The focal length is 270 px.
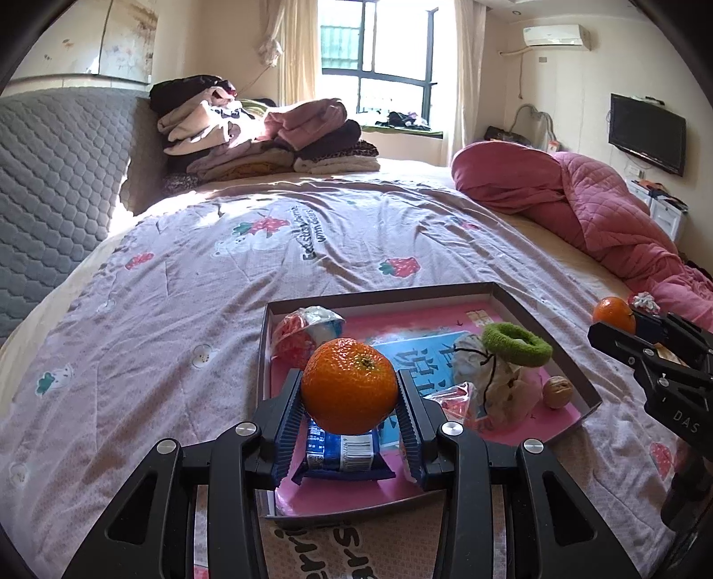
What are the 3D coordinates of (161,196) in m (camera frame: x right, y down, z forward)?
(-0.803, -0.460, 0.892)

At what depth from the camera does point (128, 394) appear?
7.82 inches

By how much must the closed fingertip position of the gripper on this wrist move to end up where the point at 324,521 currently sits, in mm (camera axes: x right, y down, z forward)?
(-17, 100, 2)

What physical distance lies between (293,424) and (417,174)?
1218mm

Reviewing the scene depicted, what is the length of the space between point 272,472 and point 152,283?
431 mm

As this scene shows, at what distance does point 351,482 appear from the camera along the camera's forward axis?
0.167 m

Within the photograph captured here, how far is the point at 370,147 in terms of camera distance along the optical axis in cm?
114.1

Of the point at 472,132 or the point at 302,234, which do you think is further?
the point at 472,132

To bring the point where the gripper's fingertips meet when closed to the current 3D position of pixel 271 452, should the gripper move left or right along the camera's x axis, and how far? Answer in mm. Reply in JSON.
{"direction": "left", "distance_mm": 23}

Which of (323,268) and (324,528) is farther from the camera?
(323,268)

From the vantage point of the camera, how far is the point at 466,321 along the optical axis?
1.052 ft

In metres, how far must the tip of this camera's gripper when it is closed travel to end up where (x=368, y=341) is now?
0.162

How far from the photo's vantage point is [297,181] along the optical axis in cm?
80.8

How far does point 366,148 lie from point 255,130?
53.1 centimetres

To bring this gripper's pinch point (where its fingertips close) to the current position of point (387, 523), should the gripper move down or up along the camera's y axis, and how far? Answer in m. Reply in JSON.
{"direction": "down", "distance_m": 0.113}

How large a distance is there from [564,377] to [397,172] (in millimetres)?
1108

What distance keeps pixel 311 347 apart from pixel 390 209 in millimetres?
487

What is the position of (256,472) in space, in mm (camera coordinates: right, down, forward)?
(-25, 44, 60)

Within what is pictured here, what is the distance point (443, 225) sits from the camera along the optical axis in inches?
22.68

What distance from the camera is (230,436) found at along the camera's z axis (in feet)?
0.224

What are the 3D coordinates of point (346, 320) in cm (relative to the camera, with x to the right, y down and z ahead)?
(-0.7, 1.8, 31.7)

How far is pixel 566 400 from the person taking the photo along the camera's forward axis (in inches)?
7.58

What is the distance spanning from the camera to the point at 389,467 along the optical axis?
161mm

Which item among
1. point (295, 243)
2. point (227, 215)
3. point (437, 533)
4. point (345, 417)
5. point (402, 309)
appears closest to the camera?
point (345, 417)

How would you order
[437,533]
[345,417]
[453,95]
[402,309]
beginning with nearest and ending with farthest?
1. [345,417]
2. [437,533]
3. [402,309]
4. [453,95]

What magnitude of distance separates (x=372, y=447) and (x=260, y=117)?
1573 millimetres

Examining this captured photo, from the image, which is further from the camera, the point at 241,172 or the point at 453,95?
the point at 453,95
